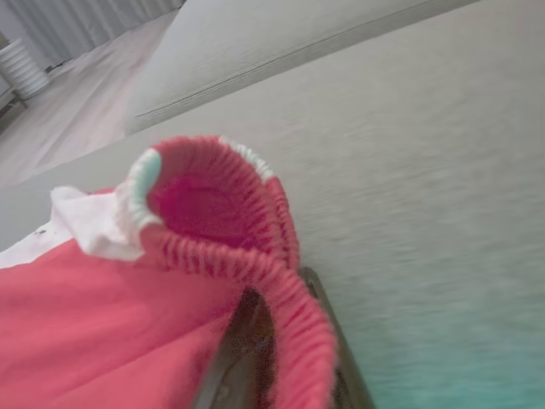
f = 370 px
Operator: Distance from camera: which is greater, pixel (397, 201) or pixel (75, 22)?
(a) pixel (397, 201)
(b) pixel (75, 22)
Robot: b
Operator: How far is pixel (389, 23) from where the picture was taken?
(a) 13.0 centimetres
(b) 7.2 centimetres
(c) 23.5 centimetres
(d) 42.6 centimetres
Robot: d
Operator: So how much further back is pixel (80, 41) than pixel (497, 232), then?
(a) 337.2 centimetres
(b) 208.0 centimetres
Robot: a
Operator: Could you estimate how far pixel (436, 388) is from the camera?
(a) 1.0 centimetres
(b) 2.1 centimetres
(c) 4.3 centimetres
(d) 8.7 centimetres
Robot: d
Operator: distance from camera to pixel (458, 332)?
(a) 9.5 centimetres
(b) 19.3 centimetres
Robot: a
